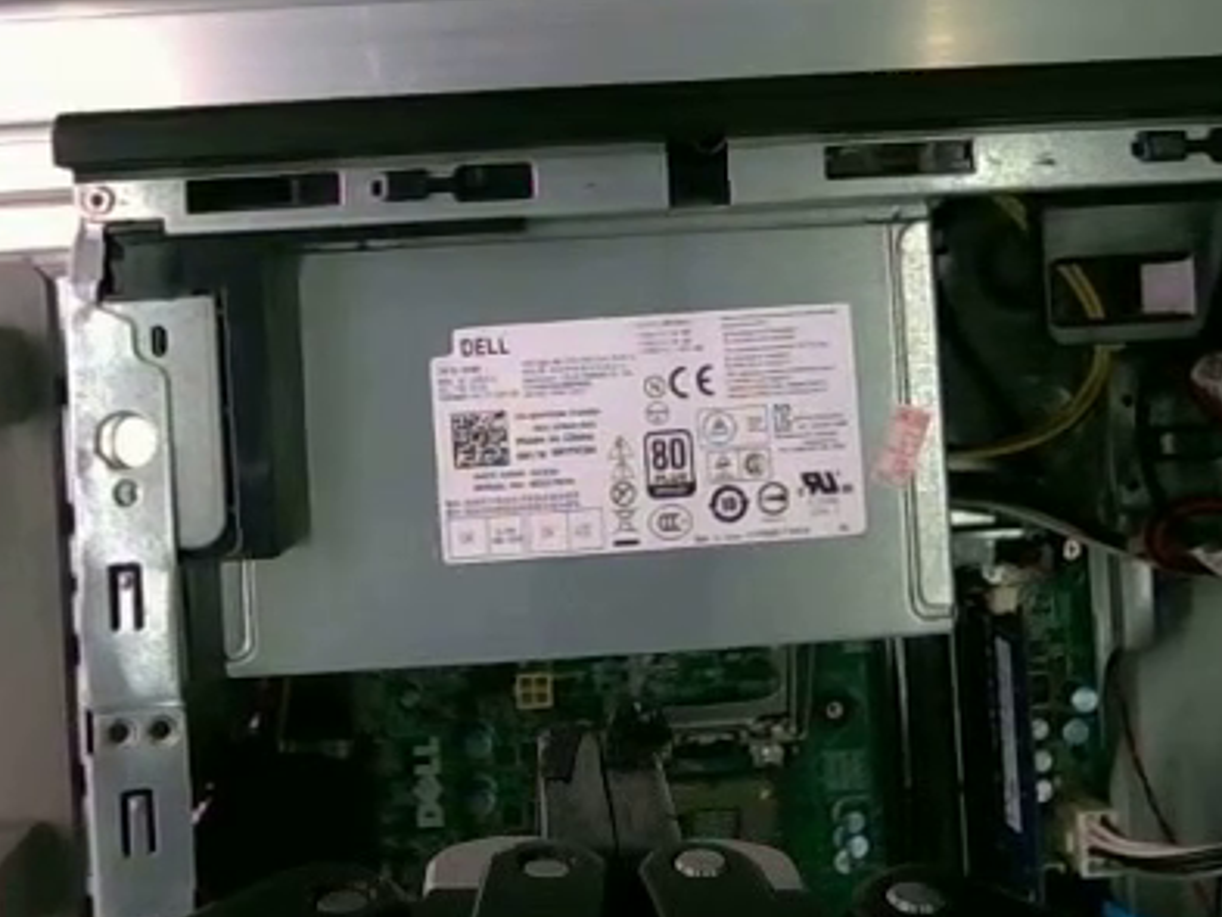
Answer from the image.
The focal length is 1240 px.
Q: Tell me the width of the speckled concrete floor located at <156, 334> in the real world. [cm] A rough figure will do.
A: no speckled concrete floor in this image
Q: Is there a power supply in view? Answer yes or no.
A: yes
